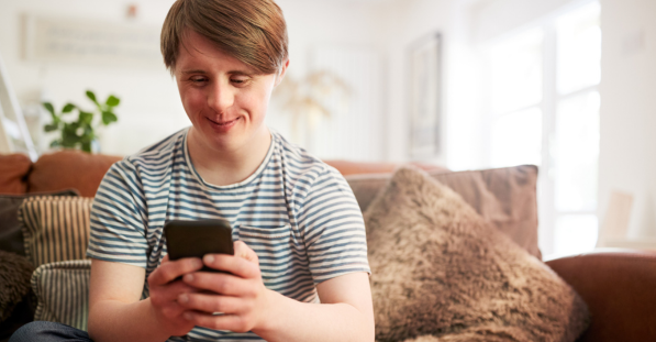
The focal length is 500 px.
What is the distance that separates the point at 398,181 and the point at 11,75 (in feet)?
13.8

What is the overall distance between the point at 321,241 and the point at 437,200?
0.48m

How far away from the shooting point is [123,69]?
4.49 metres

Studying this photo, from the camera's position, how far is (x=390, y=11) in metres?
5.13

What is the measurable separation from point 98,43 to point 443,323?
14.0ft

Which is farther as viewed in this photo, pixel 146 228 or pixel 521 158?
pixel 521 158

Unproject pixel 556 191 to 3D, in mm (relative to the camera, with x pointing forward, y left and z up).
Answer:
(3250, -1490, -136)

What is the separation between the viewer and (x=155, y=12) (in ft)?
15.0

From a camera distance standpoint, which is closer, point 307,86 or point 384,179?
point 384,179

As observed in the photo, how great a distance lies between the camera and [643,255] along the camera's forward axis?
1063mm

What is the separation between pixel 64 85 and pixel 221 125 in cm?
419

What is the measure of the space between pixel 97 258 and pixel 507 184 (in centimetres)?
102

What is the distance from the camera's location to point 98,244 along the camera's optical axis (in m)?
0.80

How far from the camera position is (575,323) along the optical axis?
3.50 feet

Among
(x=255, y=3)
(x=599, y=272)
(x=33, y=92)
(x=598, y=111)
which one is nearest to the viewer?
(x=255, y=3)

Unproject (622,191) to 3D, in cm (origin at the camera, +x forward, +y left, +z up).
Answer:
(251, -149, -11)

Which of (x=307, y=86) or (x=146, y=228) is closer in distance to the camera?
(x=146, y=228)

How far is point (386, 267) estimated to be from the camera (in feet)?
3.72

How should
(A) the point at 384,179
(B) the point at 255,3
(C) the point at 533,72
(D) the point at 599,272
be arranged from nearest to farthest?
(B) the point at 255,3, (D) the point at 599,272, (A) the point at 384,179, (C) the point at 533,72

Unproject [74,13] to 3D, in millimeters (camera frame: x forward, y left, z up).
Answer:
(4391, 2195, 1360)

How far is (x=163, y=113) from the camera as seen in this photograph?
452 centimetres

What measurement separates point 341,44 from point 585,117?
2.66 meters

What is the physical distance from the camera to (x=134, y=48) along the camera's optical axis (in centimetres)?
450
